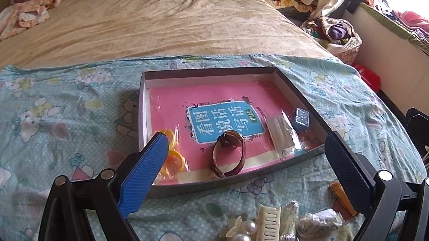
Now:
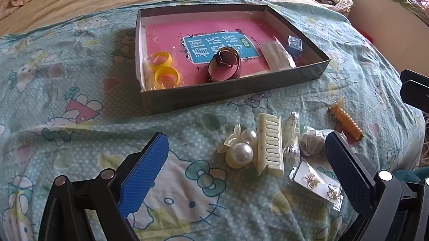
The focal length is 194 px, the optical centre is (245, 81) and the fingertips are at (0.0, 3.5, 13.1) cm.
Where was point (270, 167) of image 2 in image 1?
out of view
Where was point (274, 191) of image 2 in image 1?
out of view
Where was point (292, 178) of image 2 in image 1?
out of view
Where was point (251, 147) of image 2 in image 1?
[250, 237]
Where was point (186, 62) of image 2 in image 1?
[191, 141]
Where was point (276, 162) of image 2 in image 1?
out of view
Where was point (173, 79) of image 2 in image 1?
[178, 162]
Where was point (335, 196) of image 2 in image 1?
out of view
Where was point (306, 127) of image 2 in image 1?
[304, 212]
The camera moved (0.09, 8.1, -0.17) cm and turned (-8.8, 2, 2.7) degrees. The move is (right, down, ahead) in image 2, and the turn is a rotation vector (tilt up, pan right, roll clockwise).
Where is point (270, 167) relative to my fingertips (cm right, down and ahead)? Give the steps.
In image 1: out of view, so can't triangulate
Depth: about 17.4 cm
Right of the camera: about 2.5 cm
Down from the camera: about 8.4 cm
Offset = (right, down, depth) - fingertips = (2.5, 8.4, 17.4) - (0.0, 3.5, 13.1) = (2.5, 4.9, 4.3) cm
Between the fingers? no
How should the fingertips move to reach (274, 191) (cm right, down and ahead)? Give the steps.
In image 1: out of view, so can't triangulate
Depth: about 18.4 cm
Right of the camera: about 3.1 cm
Down from the camera: about 11.9 cm
Offset = (right, down, depth) - fingertips = (3.1, 11.9, 18.4) - (0.0, 3.5, 13.1) = (3.1, 8.4, 5.3) cm
Between the fingers? no
